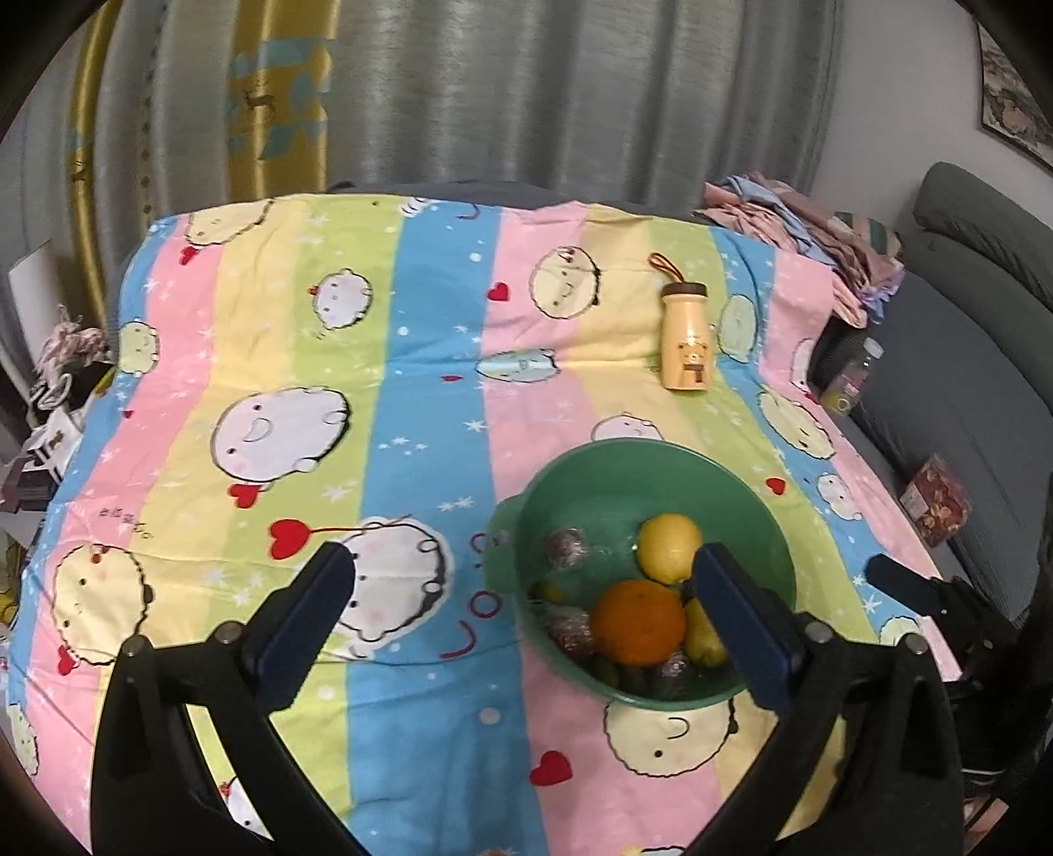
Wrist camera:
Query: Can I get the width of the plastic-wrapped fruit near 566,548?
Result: about 32 mm
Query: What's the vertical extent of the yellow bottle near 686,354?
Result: about 123 mm
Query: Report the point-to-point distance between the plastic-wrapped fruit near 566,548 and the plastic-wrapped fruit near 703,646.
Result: about 125 mm
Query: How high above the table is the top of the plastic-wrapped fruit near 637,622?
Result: about 56 mm
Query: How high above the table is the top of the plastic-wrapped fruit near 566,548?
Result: about 27 mm
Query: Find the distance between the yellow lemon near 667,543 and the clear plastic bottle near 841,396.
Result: about 563 mm
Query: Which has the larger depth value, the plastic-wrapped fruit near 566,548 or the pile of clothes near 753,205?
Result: the pile of clothes
